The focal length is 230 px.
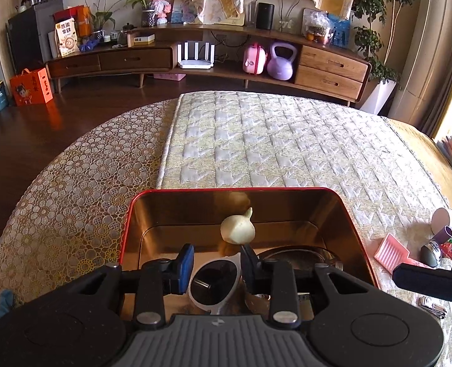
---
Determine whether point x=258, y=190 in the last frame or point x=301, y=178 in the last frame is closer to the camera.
Point x=258, y=190 in the last frame.
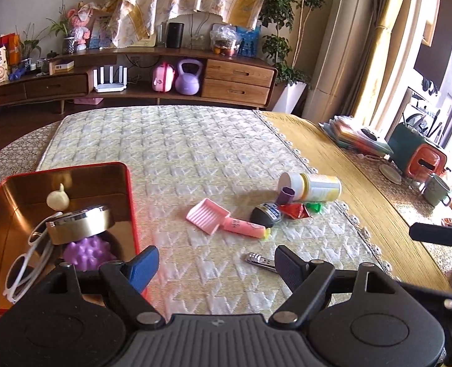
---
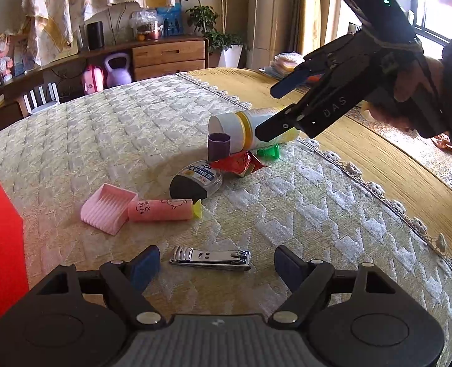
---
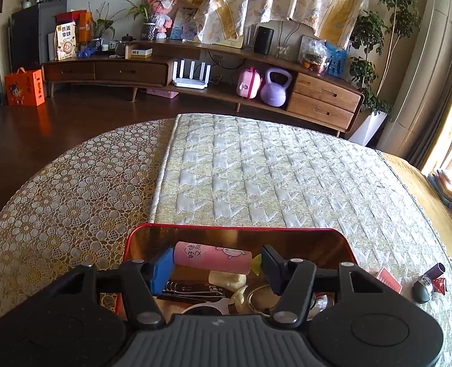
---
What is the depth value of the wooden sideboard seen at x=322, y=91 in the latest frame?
Approximately 140.3 centimeters.
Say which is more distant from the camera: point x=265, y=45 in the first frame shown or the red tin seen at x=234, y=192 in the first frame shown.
Point x=265, y=45 in the first frame shown.
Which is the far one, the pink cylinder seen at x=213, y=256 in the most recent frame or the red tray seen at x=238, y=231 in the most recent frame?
The red tray.
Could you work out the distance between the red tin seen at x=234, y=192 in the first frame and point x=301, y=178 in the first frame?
Approximately 14.5 centimeters.
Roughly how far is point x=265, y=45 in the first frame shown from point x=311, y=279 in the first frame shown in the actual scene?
Approximately 164.8 centimeters.
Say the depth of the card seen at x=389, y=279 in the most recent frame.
Approximately 22.0 centimeters.
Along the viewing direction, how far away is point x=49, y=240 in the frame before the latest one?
Approximately 15.7 centimeters.
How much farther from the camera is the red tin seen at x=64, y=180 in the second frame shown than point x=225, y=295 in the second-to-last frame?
10.5 centimeters.
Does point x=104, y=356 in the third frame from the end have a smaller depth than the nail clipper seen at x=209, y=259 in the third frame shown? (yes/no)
Yes.
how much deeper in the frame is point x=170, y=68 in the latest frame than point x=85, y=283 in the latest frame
Approximately 136.2 centimeters.
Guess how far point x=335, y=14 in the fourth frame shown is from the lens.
Approximately 122.1 centimeters.
